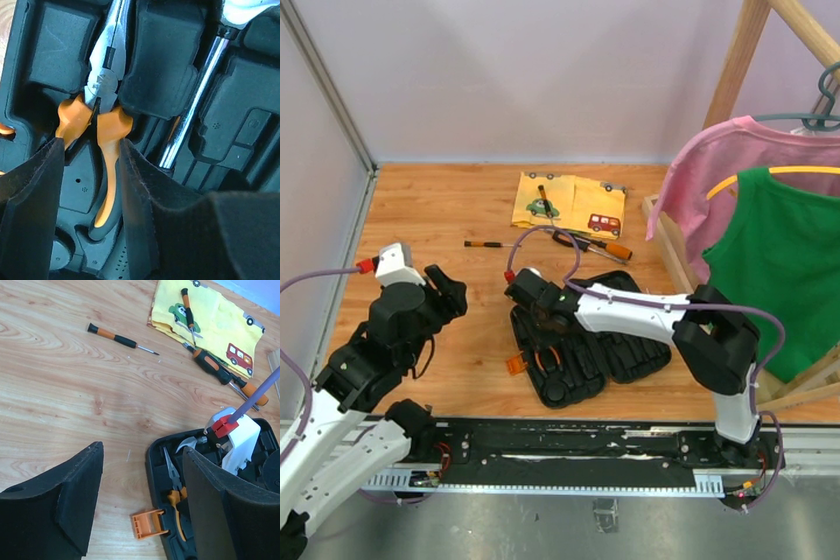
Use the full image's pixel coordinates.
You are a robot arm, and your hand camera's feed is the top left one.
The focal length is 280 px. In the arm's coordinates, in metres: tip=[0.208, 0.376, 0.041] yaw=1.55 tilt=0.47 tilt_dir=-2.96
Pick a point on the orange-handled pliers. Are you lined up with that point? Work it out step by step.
Orange-handled pliers: at (108, 60)
Spot straight below the gripper: (92, 139)
Error right in the picture ~ 0.009 m
Error up in the picture ~ 0.047 m
Picture right, in the arm's axes = (cos(yaw), sin(yaw)) = (cos(1.55), sin(1.55)) = (0.021, 1.000)
Picture up, in the arm's axes = (-sin(yaw), cos(yaw)) = (-1.000, 0.021)
Move = error right * picture right + error up * picture up = 0.009 * (0.021, 1.000) + 0.047 * (-1.000, 0.021) = (-0.047, 0.010) m
Target = tip + move = (0.208, 0.376) + (-0.047, 0.010) = (0.161, 0.386) m
Distance to move = sqrt((-0.047)**2 + 0.010**2) = 0.048 m
Lined up (within 0.02 m)? 0.048 >= 0.02, so no
